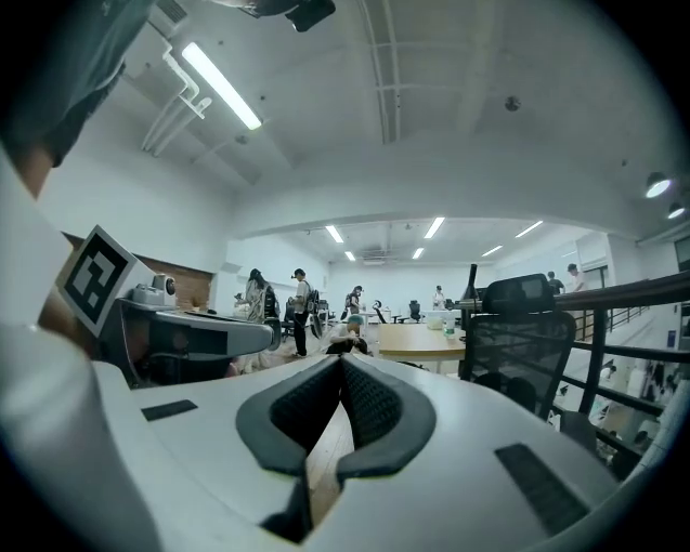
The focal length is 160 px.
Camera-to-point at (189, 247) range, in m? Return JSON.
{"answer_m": 1.87}
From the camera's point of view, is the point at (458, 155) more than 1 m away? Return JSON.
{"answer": true}
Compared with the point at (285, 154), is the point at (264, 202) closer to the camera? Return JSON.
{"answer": false}
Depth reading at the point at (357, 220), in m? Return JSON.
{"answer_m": 2.14}
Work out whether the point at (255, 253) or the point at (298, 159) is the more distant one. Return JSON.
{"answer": "point at (255, 253)"}
